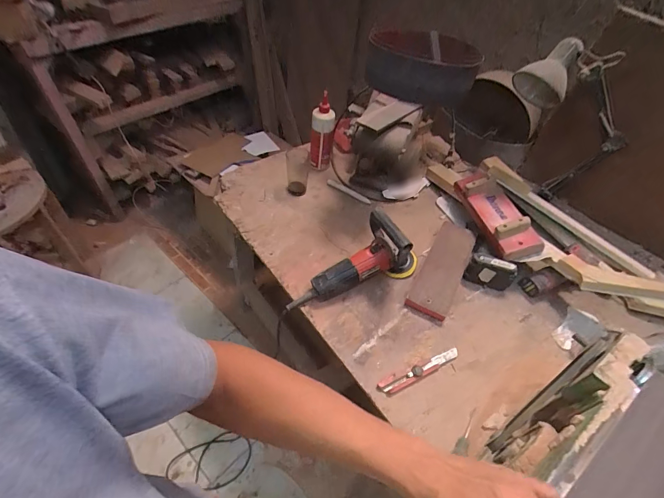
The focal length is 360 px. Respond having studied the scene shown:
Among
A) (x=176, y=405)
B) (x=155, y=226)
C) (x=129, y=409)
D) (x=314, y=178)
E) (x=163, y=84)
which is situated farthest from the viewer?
(x=155, y=226)

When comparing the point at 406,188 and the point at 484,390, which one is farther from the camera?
the point at 406,188

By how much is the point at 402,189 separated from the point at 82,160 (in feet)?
4.67

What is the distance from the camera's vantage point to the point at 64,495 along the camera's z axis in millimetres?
193

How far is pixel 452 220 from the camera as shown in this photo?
1040 mm

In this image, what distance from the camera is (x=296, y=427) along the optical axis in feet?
1.08

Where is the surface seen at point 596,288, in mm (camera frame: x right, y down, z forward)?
(554, 84, 747)

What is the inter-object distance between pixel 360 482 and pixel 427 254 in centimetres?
77.0

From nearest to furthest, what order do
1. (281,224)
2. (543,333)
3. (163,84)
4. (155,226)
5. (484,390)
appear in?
1. (484,390)
2. (543,333)
3. (281,224)
4. (163,84)
5. (155,226)

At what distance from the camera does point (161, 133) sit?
1.75m

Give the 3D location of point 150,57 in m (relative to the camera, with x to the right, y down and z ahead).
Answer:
(-0.753, -0.793, 1.476)

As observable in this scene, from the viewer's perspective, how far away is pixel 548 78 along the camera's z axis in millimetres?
774

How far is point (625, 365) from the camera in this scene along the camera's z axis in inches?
18.70

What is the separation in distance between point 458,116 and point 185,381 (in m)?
1.10

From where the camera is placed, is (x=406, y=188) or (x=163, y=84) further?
(x=163, y=84)

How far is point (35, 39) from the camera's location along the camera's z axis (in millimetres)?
1173

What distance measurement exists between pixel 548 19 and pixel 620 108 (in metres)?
0.39

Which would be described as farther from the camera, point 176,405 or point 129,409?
point 176,405

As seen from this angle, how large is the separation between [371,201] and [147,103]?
4.187 feet

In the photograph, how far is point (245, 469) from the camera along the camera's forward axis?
1.20 m

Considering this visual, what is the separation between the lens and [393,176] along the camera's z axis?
110.8 centimetres

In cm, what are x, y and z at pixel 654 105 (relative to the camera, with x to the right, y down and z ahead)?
(73.9, -32.9, 81.7)

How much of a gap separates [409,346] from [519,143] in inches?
30.11
